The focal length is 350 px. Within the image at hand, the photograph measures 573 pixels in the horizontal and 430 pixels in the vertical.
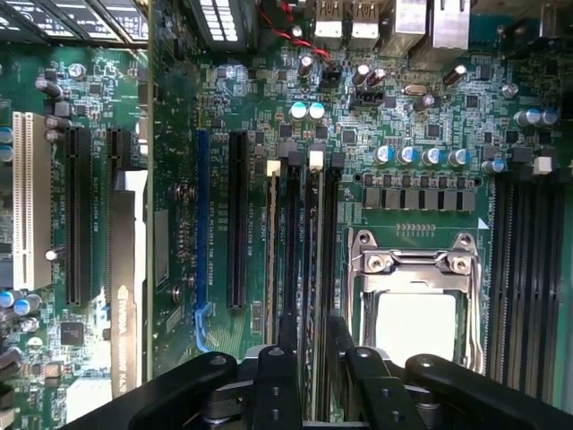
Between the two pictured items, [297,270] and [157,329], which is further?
[297,270]

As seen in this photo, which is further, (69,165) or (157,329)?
(69,165)

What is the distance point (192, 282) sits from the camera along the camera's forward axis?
168 millimetres

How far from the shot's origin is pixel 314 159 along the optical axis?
0.553 feet

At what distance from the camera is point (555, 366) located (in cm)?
19.6

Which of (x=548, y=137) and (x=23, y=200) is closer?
(x=23, y=200)

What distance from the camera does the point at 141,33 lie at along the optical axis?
180 millimetres

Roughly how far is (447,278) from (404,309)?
29mm

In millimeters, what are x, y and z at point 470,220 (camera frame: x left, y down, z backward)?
(-101, 1, -191)

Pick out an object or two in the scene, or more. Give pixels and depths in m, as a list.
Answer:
- silver processor socket (416, 296): 0.186 m

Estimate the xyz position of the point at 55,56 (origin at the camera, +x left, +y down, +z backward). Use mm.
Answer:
(118, -83, -178)

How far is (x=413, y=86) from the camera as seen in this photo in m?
0.186

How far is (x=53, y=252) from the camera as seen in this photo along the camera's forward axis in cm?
17.2

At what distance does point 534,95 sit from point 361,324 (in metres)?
0.157

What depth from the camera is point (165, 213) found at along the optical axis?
5.05 inches

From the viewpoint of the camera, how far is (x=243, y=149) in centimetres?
18.2

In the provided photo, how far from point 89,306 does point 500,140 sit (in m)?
0.238

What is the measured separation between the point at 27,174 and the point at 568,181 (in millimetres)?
265
